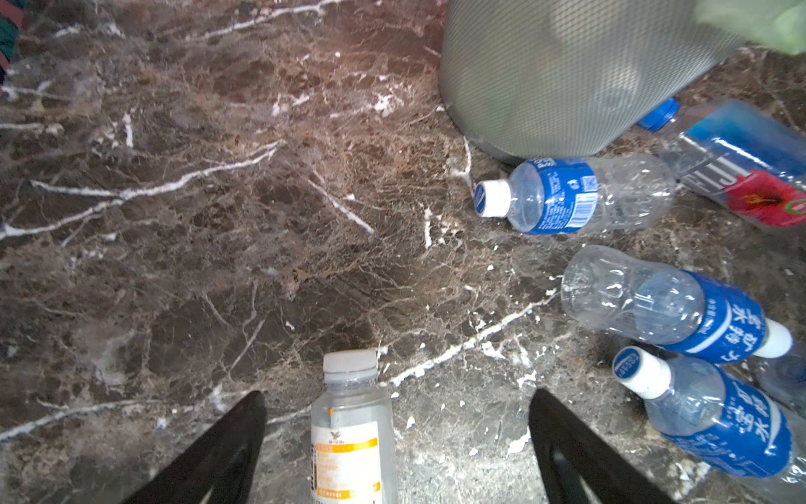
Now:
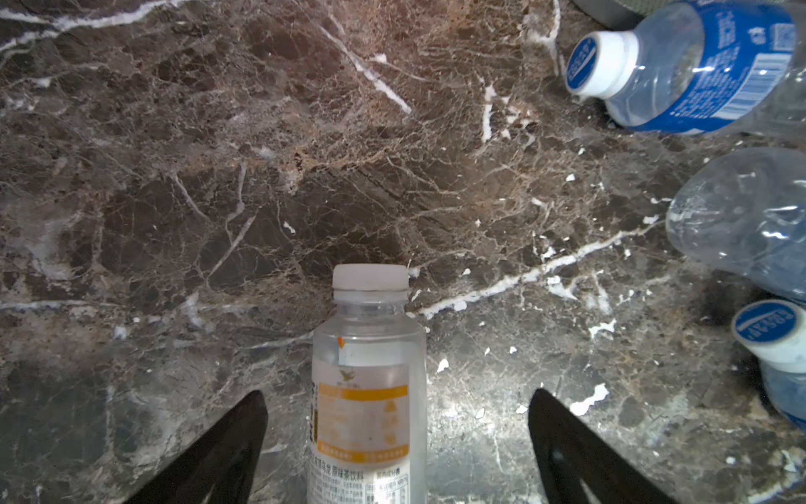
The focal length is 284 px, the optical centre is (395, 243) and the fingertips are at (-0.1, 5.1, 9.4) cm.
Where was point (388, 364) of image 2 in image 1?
[364, 423]
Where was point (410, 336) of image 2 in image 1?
[380, 400]
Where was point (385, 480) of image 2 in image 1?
out of view
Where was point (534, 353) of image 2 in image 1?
[478, 404]
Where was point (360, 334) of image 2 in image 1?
[344, 404]
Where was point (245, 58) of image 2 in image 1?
[255, 205]
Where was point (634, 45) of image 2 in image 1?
[507, 188]
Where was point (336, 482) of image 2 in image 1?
out of view
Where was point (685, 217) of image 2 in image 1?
[570, 290]
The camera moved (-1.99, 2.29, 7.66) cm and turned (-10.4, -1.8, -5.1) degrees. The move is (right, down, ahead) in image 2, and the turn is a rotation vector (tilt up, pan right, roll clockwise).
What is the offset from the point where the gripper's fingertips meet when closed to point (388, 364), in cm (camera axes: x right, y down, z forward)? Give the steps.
Same point in image 1: (364, 423)
Lens distortion: small
Corrected for the turn = (364, 423) rotated by (10.4, 1.8, 5.1) degrees = (363, 354)
Parallax in x = 363 - 388 = -25 px
Pixels from centre = 363 - 395 = -32 px
Depth = (focal length * move right - pixels from centre * move ahead) / parallax = (284 * (-1.99) - (-32) * 7.66) / (-25) = (-565.16 - (-245.12)) / (-25) = -320.04 / (-25) = 12.8 cm
Right of the camera ~ -0.3 cm
Down from the camera ~ 5.1 cm
From the fingertips = (right, down, depth) - fingertips = (-0.3, 5.1, 12.8) - (-0.1, 5.1, 9.4) = (-0.2, 0.0, 3.4) cm
Between the fingers? no
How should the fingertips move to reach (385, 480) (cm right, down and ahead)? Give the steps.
Same point in image 1: out of view, so can't triangulate
Depth ~ 11.5 cm
Right of the camera ~ -0.4 cm
Down from the camera ~ 9.0 cm
From the fingertips = (right, down, depth) - fingertips = (-0.4, 9.0, 11.5) - (-0.1, 5.1, 9.4) = (-0.3, 3.9, 2.1) cm
Between the fingers? no
